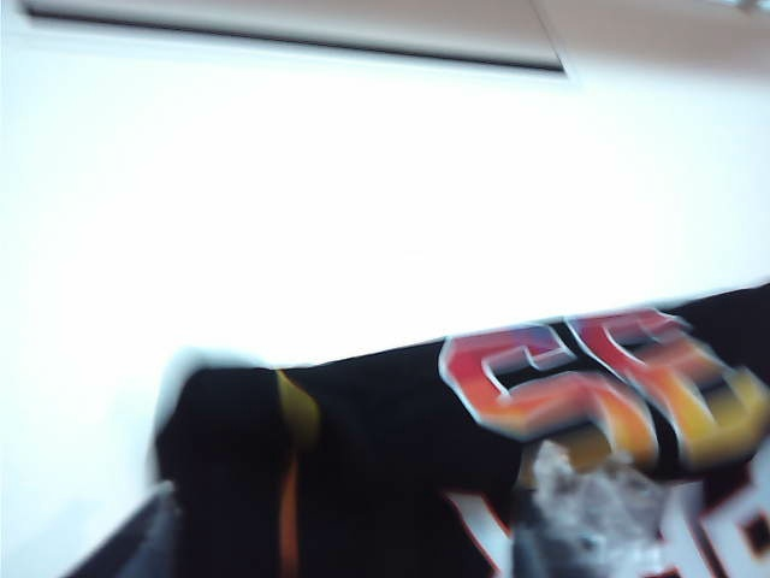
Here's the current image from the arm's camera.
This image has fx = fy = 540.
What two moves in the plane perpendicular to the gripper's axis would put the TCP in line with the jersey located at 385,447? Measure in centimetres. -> It's 0.4 cm right and 9.5 cm down in the gripper's frame.
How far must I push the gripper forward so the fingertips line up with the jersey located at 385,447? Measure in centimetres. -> Close to 11.0 cm.
